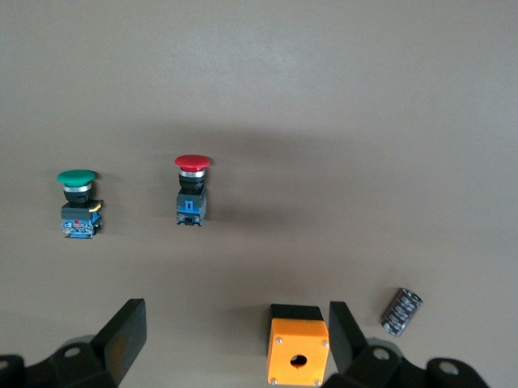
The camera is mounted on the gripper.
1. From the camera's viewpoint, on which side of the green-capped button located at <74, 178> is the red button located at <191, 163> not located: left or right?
left
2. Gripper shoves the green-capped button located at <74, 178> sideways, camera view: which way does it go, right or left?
left
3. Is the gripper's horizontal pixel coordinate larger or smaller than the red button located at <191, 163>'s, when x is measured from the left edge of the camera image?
larger
